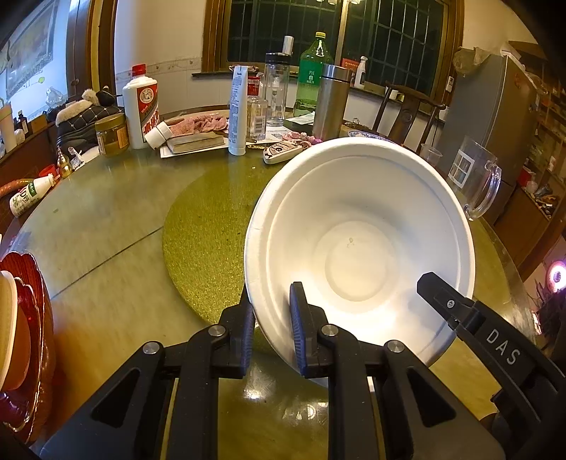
the point at (x=200, y=93) depth from viewpoint ... 1306 mm
farther from viewpoint the point at (x=153, y=318) vs the point at (x=338, y=303) ... The point at (x=153, y=318)
estimated depth of the point at (x=109, y=189) ... 299 mm
the point at (x=153, y=318) distance from the point at (x=326, y=162) ... 196 mm
viewer distance to the point at (x=362, y=90) ... 1189 mm
